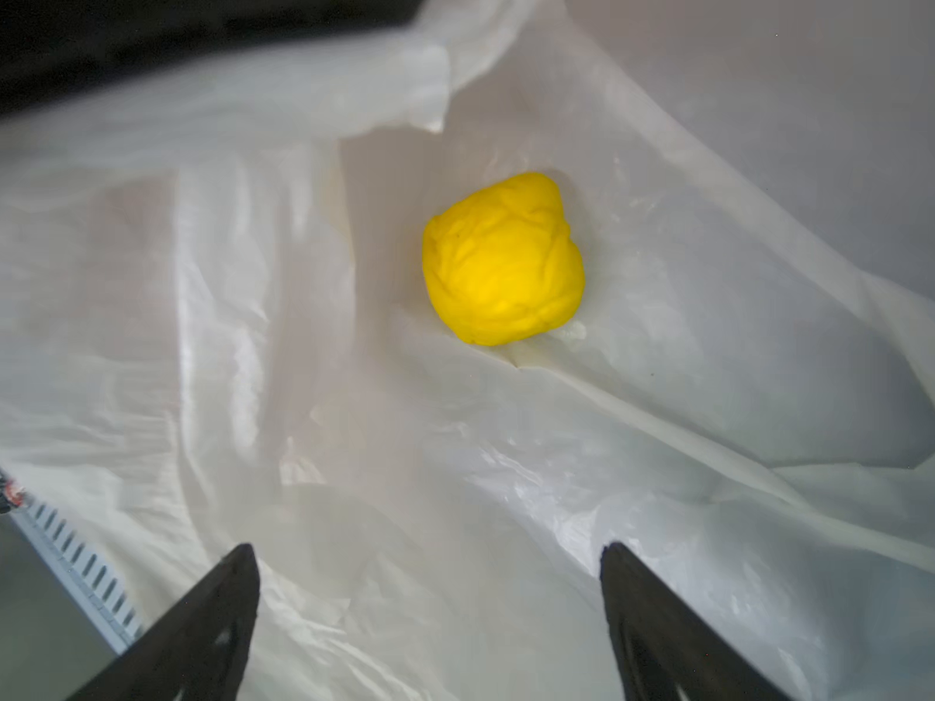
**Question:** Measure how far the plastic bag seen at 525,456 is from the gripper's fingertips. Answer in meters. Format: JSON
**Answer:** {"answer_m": 0.119}

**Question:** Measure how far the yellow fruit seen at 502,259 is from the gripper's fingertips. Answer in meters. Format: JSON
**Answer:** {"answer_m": 0.102}

